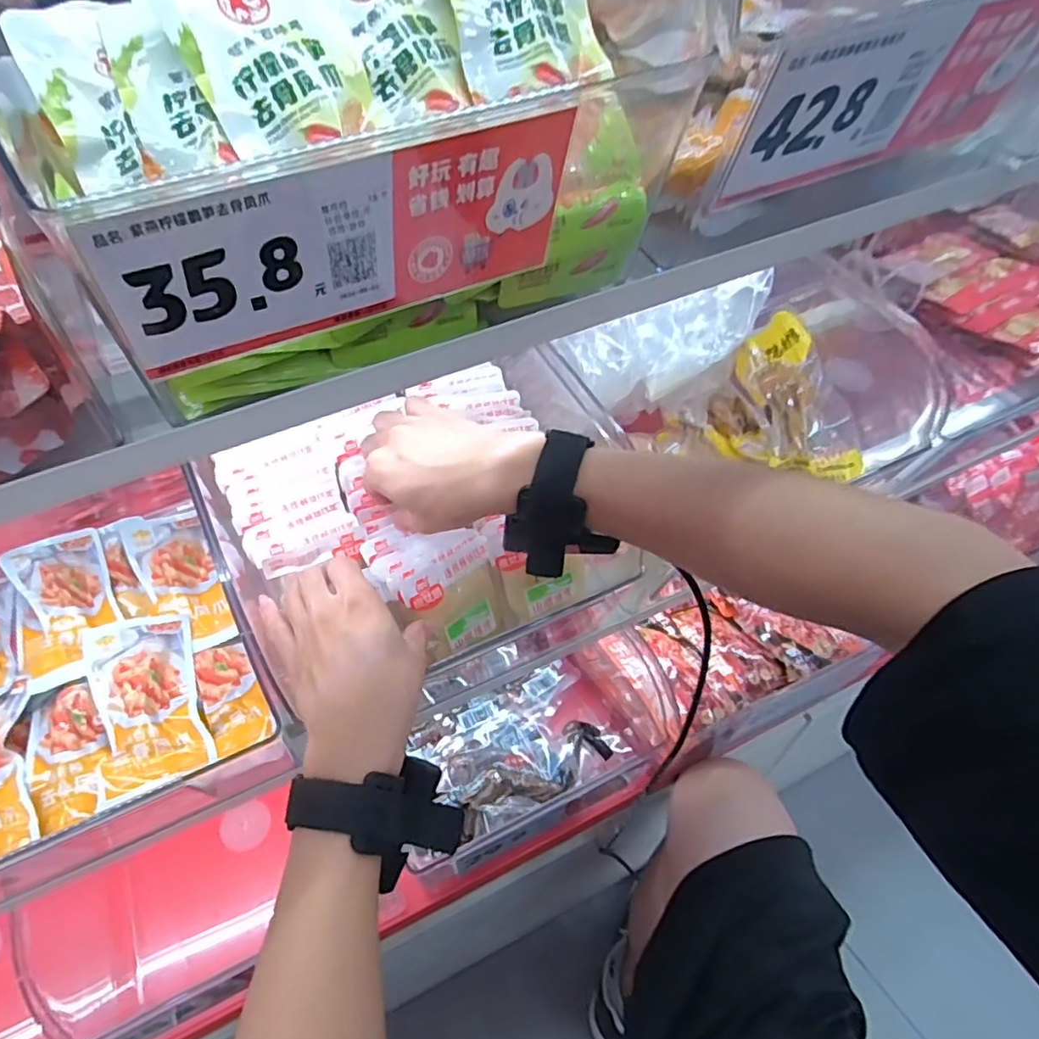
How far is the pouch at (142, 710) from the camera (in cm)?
40.5
